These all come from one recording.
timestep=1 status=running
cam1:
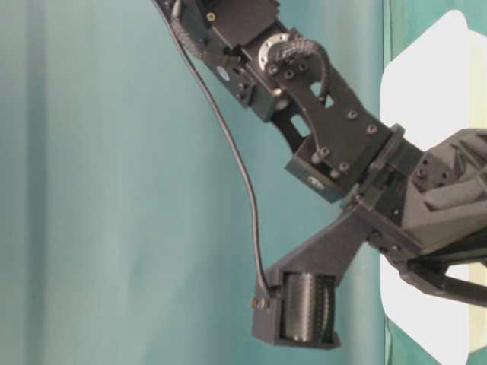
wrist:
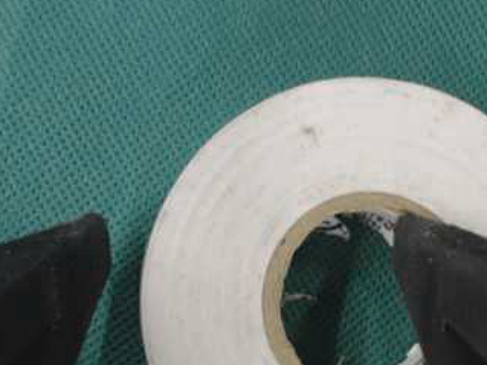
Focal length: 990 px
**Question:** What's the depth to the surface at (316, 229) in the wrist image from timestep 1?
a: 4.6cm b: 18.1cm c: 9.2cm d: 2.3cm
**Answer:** b

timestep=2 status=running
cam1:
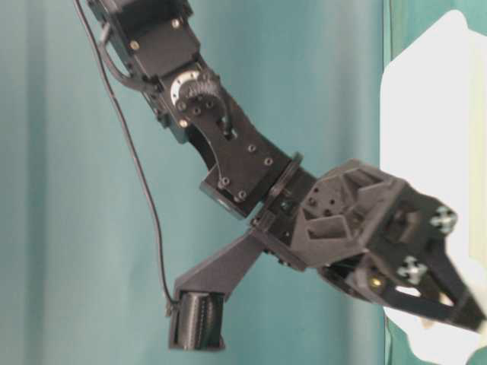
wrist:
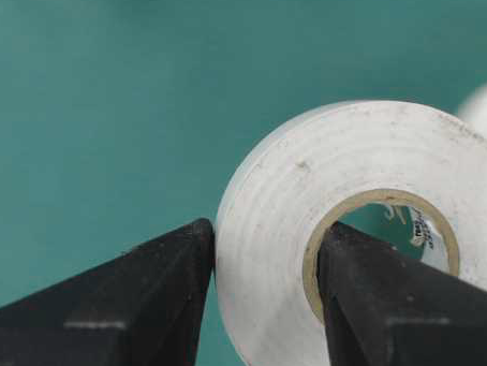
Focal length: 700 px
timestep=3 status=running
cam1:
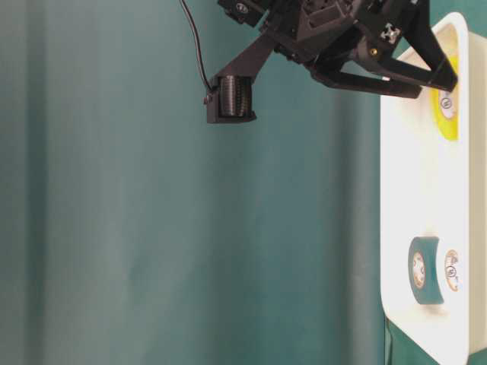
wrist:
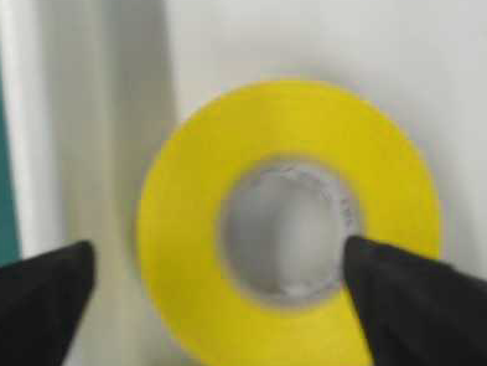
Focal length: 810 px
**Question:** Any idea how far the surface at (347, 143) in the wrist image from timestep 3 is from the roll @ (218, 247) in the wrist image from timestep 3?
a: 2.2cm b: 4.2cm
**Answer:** b

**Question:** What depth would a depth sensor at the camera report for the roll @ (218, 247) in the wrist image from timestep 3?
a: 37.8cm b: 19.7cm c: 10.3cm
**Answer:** b

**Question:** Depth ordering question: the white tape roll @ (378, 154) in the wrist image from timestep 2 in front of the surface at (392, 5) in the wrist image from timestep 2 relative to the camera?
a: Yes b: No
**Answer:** a

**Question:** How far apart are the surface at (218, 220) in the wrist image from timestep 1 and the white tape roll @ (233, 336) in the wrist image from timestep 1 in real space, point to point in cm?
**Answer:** 1.9cm.

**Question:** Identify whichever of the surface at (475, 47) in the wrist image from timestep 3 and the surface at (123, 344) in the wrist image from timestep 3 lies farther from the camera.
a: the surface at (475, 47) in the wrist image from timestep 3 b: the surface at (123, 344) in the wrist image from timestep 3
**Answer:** a

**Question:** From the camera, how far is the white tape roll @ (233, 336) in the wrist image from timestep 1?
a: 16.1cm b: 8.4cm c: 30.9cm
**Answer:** a

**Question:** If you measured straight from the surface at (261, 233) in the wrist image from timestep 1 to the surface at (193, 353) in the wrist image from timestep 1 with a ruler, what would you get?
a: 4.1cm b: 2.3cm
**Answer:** b

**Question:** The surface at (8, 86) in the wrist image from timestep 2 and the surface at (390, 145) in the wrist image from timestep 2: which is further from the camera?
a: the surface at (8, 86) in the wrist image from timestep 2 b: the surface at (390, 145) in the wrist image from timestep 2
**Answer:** a

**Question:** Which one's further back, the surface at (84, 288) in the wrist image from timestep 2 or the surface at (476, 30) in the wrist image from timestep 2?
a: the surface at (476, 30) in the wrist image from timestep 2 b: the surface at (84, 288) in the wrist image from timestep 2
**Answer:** a

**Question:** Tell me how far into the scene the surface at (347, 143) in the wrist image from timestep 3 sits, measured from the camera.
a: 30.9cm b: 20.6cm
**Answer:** b

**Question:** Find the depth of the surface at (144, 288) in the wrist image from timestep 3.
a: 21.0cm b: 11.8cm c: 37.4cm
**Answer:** a

